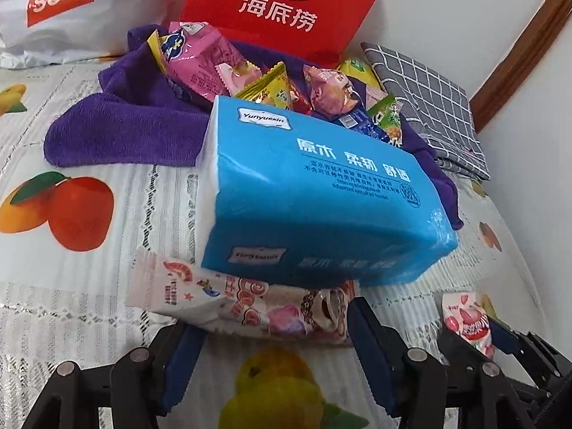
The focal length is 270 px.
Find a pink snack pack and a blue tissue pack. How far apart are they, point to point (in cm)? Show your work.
Pink snack pack: at (239, 301), depth ≈ 10.2 cm
Blue tissue pack: at (318, 190), depth ≈ 11.0 cm
Difference across the image ≈ 5.4 cm
Depth difference = 11.0 − 10.2 = 0.8 cm
Total distance = √(difference across the image² + depth difference²) = √(5.4² + 0.8²) = 5.5 cm
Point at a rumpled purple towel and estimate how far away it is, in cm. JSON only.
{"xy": [124, 124], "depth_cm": 13.2}
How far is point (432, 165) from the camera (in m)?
0.27
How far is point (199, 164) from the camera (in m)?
0.16
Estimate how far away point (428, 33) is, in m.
0.36
